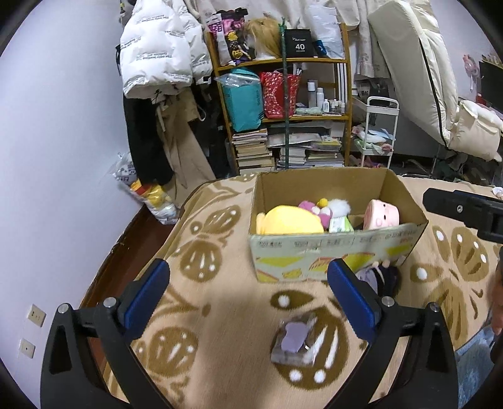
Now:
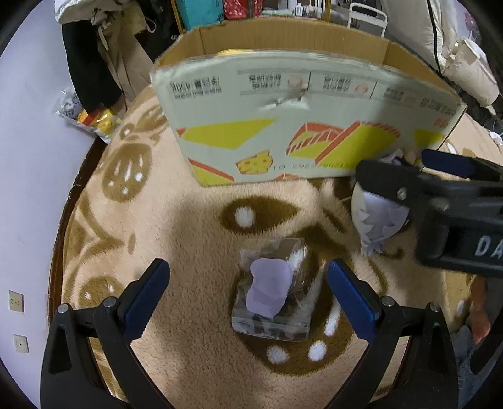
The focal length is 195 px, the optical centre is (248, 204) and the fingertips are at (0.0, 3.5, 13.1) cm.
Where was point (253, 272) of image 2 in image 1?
[286, 329]
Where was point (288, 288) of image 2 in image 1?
[304, 338]
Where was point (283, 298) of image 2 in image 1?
[301, 343]
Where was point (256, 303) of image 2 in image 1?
[286, 345]
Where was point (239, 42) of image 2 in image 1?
[285, 188]
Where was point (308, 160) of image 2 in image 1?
[321, 272]
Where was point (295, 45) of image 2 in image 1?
[320, 185]
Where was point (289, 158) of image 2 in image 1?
[310, 271]
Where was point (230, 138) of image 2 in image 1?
[281, 263]
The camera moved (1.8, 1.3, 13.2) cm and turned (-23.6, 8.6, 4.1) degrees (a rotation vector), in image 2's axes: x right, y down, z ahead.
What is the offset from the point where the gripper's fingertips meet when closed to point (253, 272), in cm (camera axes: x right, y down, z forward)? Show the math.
Same point in image 1: (286, 329)
Lens distortion: too large to triangulate
Depth by eye ≈ 13.1 cm
Right of the camera ≈ 0.3 cm
Down from the camera ≈ 4.8 cm
Offset = (right, down, depth) - fingertips = (0.3, 4.8, 13.1) - (0.0, 3.5, 13.1) = (0.3, 1.3, 0.0) cm
If I closed now, would that point be between the fingertips? maybe
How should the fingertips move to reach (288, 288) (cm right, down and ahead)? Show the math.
Same point in image 1: (304, 338)
Lens distortion: too large to triangulate
Depth by eye ≈ 12.1 cm
Right of the camera ≈ 2.7 cm
Down from the camera ≈ 5.7 cm
Offset = (right, down, depth) - fingertips = (2.7, 5.7, 12.1) - (0.0, 3.5, 13.1) = (2.7, 2.2, -1.0) cm
If I closed now, would that point be between the fingertips? no
